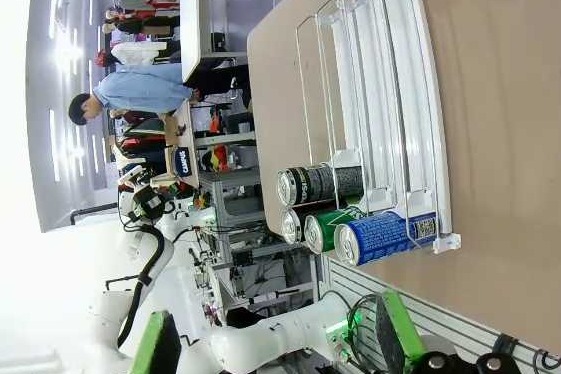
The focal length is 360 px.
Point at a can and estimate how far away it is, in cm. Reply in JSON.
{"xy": [378, 236], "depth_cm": 39.9}
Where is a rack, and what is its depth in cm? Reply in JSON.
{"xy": [378, 83], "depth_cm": 51.1}
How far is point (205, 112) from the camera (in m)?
4.129
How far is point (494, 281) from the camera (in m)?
0.388
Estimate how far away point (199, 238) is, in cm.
309.5
